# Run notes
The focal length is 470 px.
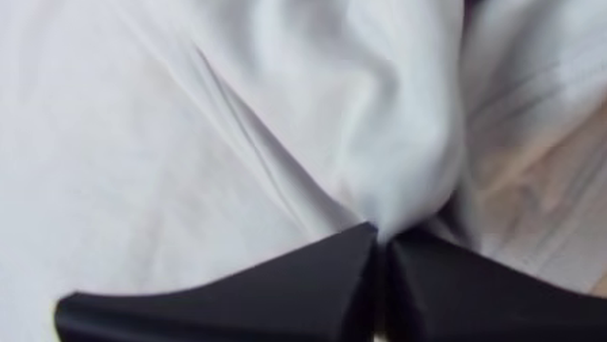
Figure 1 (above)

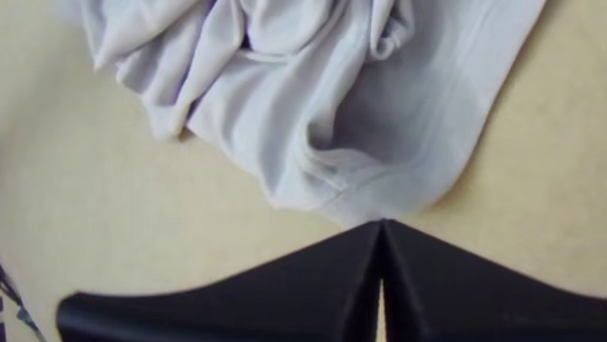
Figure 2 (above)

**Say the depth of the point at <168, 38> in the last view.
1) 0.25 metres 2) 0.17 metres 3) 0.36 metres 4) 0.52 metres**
1) 0.25 metres

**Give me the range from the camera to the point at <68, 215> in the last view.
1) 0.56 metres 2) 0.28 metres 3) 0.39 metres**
3) 0.39 metres

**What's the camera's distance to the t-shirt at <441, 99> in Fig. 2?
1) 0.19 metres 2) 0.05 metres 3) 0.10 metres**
1) 0.19 metres

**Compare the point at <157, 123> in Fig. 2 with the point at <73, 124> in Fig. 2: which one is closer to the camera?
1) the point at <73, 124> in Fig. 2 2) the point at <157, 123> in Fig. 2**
2) the point at <157, 123> in Fig. 2

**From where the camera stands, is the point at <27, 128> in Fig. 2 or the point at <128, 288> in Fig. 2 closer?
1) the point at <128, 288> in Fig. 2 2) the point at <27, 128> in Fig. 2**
1) the point at <128, 288> in Fig. 2

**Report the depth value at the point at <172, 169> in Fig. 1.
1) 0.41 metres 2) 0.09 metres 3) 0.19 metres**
3) 0.19 metres

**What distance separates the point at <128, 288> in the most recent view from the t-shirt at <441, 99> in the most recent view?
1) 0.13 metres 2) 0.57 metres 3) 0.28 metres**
3) 0.28 metres

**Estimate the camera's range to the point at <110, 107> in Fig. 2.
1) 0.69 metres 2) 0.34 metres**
2) 0.34 metres

